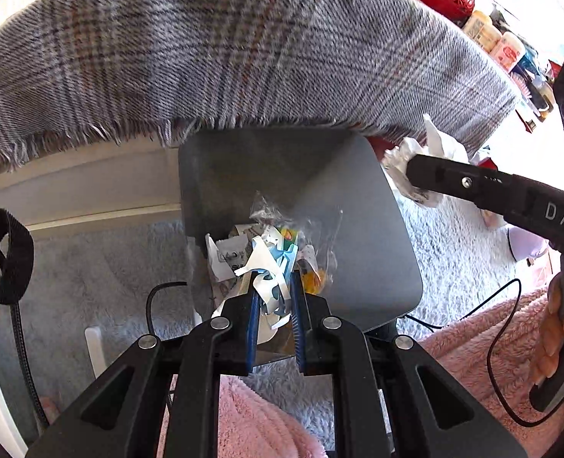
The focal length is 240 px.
- Report the depth value at the grey bin near (383,248). Use inches. Return JSON.
- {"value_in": 7.4}
- Say which is more distant from the camera: the spot at pixel (241,176) or the spot at pixel (277,269). Return JSON.
- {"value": "spot at pixel (241,176)"}
- Distance from the grey bin near (383,248) to the spot at pixel (169,201), in inches? Return JSON.
- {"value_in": 12.1}
